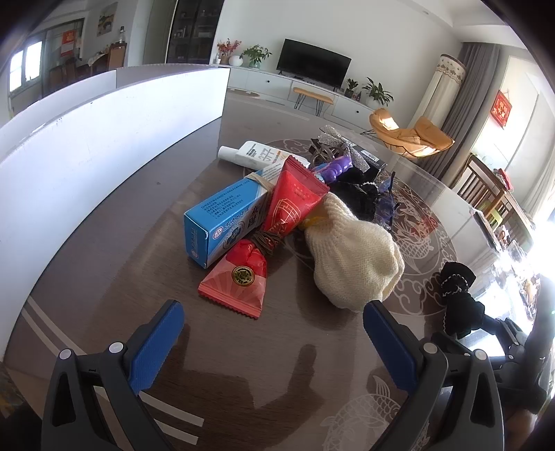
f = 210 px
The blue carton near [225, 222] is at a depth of 12.6 cm.
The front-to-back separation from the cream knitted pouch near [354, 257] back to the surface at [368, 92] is 192.7 cm.
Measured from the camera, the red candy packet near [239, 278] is 13.2 cm away.
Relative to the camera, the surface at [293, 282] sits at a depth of 15.9 cm.
